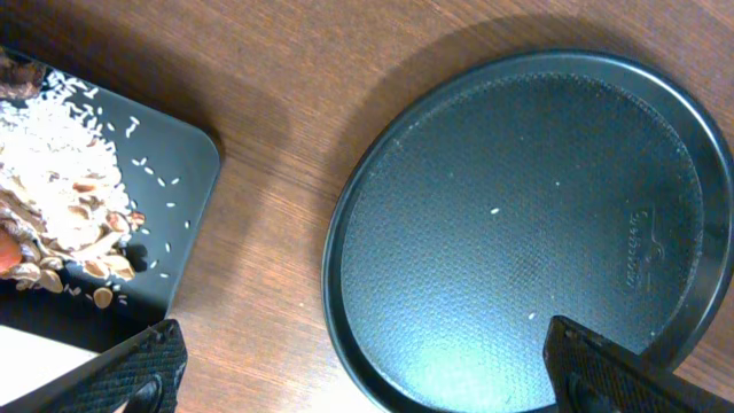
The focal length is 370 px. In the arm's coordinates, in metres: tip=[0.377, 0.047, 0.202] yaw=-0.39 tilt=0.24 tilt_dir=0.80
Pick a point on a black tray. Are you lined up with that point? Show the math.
Black tray: at (533, 207)
Spot straight below the gripper: (344, 190)
Gap right in the image ≈ 0.163 m
Gap up in the image ≈ -0.018 m
Image right, in the arm's axes = (cos(yaw), sin(yaw)) = (cos(-0.39), sin(-0.39)) = (0.925, -0.380)
Image up, in the arm's axes = (-sin(yaw), cos(yaw)) = (0.380, 0.925)
Move = gap right × image right + gap up × image up = 0.163 × (0.925, -0.380) + (-0.018) × (0.380, 0.925) = (0.144, -0.079) m
Goal = tip + move = (0.377, 0.047) + (0.144, -0.079) = (0.521, -0.032) m
Length of the move = √(0.144² + (-0.079)²) = 0.164 m
Lined up (within 0.02 m)? 0.164 ≥ 0.02, so no
